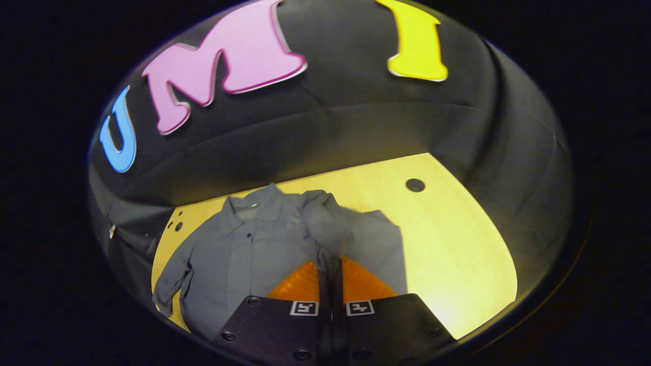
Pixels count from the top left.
Query: Compute the depth of pixel [198, 128] in camera coordinates.
Result: 248 millimetres
Query: quick check: pixel [440, 129] or pixel [400, 265] closer to cam?
Result: Pixel [400, 265]
Query: From where this photo was taken, how far away is pixel [387, 224]?
Result: 291 millimetres
Query: Which is the more faraway one, pixel [264, 223] or pixel [358, 166]?
Result: Pixel [358, 166]
